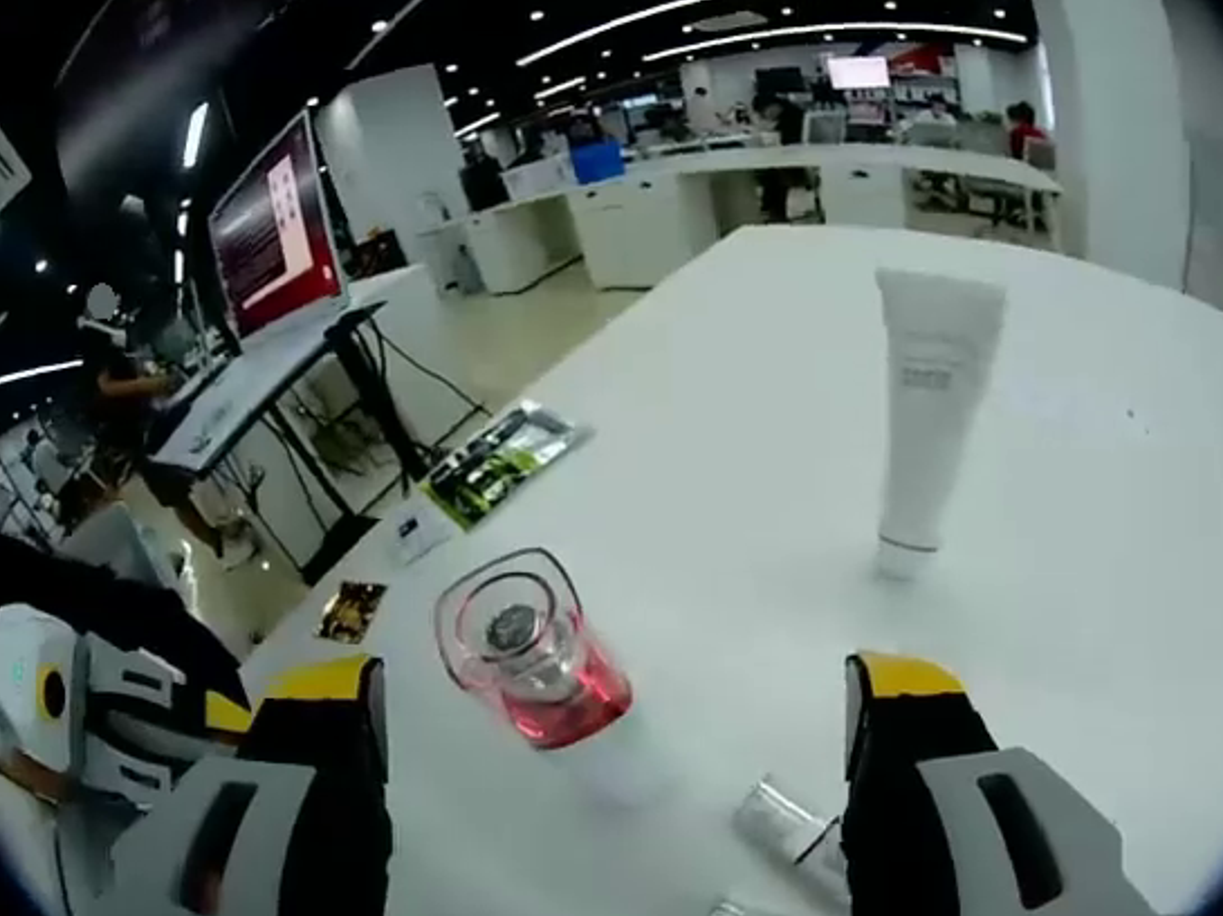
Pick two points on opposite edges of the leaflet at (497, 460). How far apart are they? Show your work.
True span ~ 15.3 cm
Edges: (440, 506), (557, 414)
Span in the image = sqrt((557 - 440)**2 + (506 - 414)**2) = 149 px
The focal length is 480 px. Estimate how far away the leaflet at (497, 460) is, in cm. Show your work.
Distance from the camera = focal length * true span / span in the image = 480 * 15.3 / 149 = 49.3 cm
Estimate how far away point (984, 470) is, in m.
0.28
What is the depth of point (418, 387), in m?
1.87
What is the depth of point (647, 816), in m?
0.18
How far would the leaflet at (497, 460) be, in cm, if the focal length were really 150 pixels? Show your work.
Distance from the camera = focal length * true span / span in the image = 150 * 15.3 / 149 = 15.4 cm
